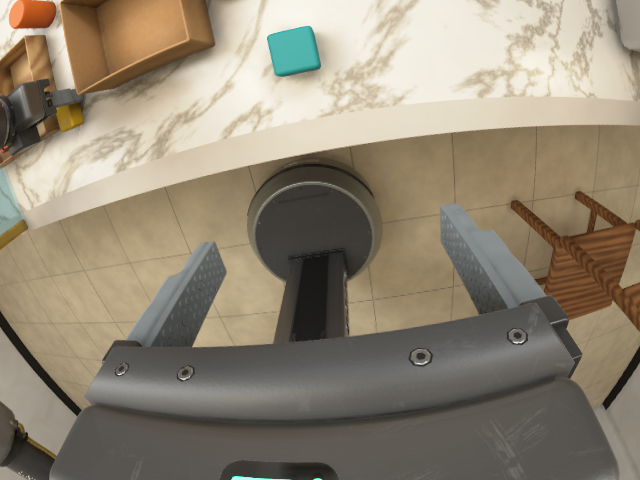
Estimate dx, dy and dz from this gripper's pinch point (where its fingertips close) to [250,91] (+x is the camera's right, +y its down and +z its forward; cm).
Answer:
(-8.4, -17.4, 18.4)

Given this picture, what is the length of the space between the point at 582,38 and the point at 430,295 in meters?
1.53

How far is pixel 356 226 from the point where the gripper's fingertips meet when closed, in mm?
1046

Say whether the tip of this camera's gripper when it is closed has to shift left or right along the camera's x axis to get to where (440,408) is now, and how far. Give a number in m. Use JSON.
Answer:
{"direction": "right", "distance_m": 0.017}

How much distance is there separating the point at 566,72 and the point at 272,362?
47.7cm

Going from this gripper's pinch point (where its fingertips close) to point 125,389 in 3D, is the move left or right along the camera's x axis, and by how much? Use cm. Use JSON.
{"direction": "left", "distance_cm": 4.9}

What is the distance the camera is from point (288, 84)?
1.090 feet

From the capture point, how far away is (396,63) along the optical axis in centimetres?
31.4

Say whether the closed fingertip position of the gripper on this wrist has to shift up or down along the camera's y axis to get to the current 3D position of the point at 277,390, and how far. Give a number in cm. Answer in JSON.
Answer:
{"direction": "down", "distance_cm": 2.8}

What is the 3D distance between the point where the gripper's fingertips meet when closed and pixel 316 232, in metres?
1.06

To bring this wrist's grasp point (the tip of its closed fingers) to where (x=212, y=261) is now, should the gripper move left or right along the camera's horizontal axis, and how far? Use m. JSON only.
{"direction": "left", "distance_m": 0.056}

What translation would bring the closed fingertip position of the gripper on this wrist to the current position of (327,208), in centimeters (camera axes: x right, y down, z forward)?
(2.4, -11.6, 100.6)

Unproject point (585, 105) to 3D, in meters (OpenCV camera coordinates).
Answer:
(0.373, -0.189, 0.307)

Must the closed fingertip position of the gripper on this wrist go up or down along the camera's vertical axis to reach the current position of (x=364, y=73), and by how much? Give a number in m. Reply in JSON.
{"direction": "up", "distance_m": 0.189}

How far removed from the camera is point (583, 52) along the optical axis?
10.67 inches

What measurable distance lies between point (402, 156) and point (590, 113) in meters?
1.01

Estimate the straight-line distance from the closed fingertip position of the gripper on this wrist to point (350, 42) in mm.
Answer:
270

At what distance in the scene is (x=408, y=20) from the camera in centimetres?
28.8

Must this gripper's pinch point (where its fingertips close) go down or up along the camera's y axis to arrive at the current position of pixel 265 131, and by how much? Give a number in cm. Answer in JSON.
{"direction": "up", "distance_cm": 13.0}

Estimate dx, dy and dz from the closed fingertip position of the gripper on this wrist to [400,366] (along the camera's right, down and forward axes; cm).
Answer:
(1.2, 2.3, -9.7)
